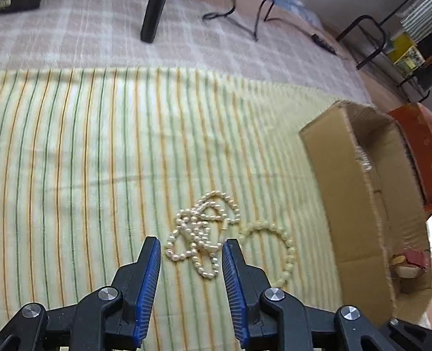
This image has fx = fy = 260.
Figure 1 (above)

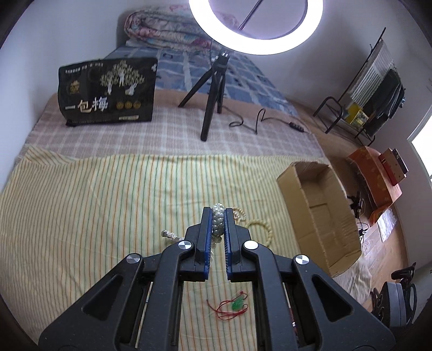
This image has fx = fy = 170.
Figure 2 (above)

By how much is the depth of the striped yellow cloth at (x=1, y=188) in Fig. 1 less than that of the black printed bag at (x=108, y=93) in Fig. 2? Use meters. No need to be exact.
0.15 m
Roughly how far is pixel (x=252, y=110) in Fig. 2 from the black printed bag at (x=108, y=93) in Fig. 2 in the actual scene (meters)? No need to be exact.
approx. 0.44 m
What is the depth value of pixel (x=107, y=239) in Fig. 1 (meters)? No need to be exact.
approx. 0.14 m
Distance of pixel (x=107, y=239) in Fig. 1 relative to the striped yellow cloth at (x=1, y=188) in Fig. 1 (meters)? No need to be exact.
approx. 0.08 m
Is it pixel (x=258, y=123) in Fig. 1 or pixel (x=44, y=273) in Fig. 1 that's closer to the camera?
pixel (x=44, y=273) in Fig. 1
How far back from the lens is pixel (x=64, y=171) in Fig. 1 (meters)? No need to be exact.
approx. 0.15 m
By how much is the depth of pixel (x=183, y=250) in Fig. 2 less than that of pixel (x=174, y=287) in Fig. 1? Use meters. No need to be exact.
0.08 m
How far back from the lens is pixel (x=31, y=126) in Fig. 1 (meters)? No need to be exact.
approx. 0.14 m
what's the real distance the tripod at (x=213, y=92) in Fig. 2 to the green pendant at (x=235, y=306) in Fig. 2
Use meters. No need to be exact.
approx. 0.41 m
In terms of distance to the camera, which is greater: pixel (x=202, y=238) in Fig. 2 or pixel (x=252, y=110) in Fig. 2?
pixel (x=252, y=110) in Fig. 2
